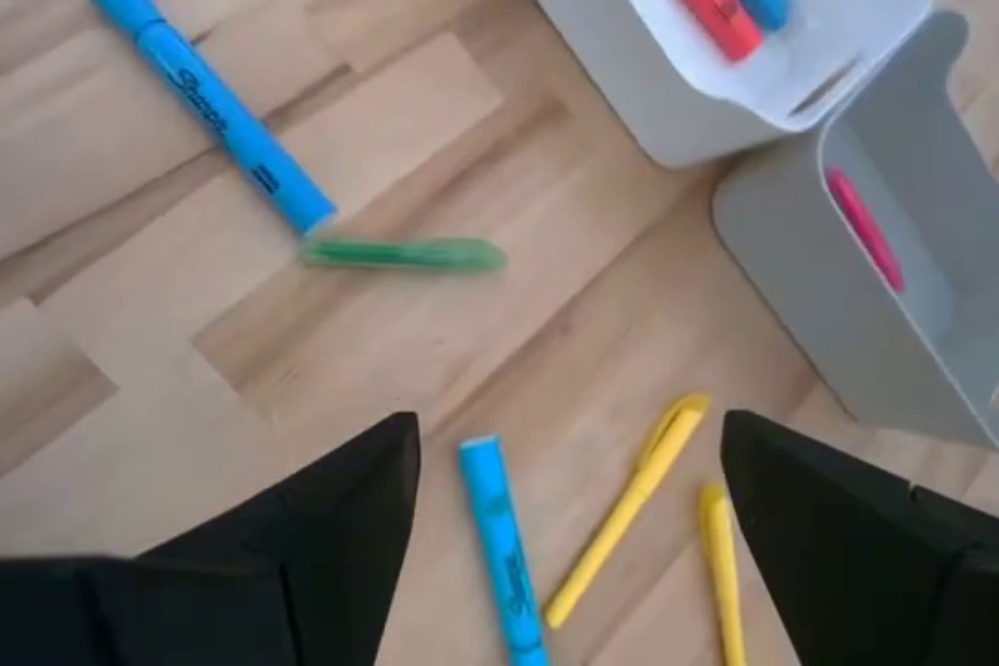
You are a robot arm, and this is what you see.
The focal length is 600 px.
Query: Splitting the image with a vertical line between the slender yellow marker at pixel 679,422 and the blue marker at pixel 232,123, is the slender yellow marker at pixel 679,422 in the left or right part? Return JSON.
Result: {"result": "right"}
Query: If the camera image were accidentally flipped horizontally once, which side of the gripper would the slender yellow marker at pixel 679,422 be on, left or right? Return JSON.
Result: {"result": "left"}
Query: Which direction, left or right, do you sweep the blue marker at pixel 232,123 to get it farther from the gripper, as the camera sees it? Return JSON.
Result: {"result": "left"}
